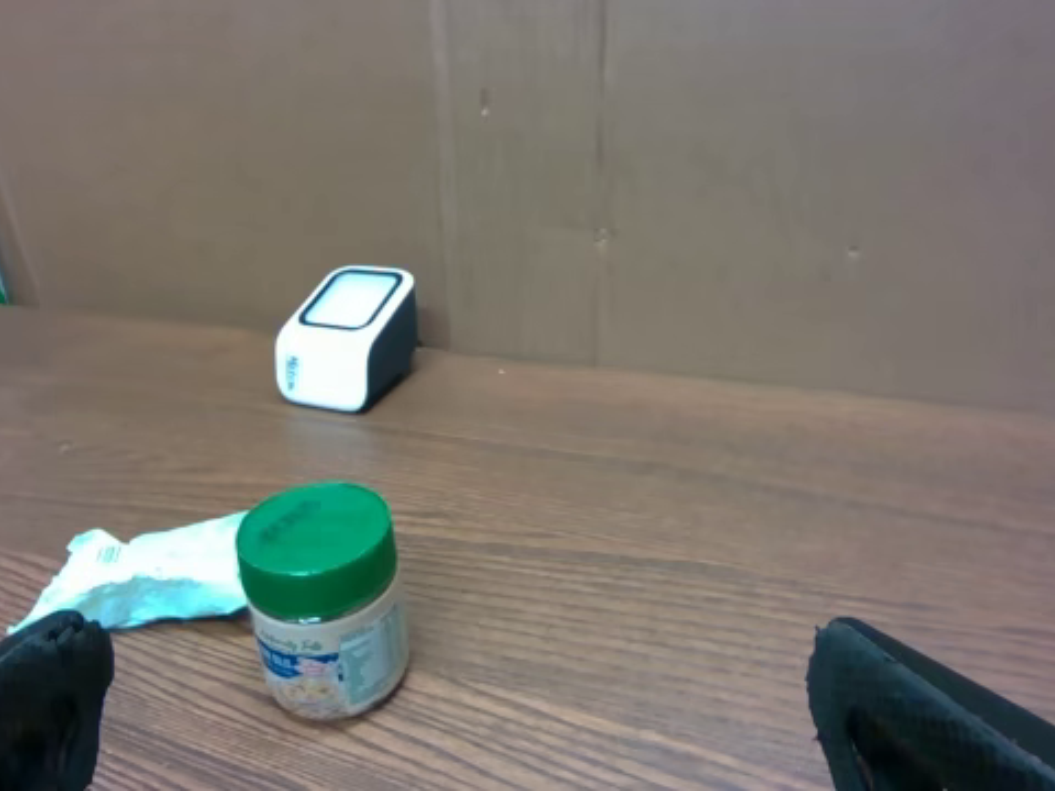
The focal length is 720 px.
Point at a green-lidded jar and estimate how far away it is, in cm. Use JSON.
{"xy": [315, 541], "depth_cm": 29.2}
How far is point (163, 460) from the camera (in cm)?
53.1
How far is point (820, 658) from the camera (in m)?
0.09
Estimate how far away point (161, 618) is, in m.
0.37
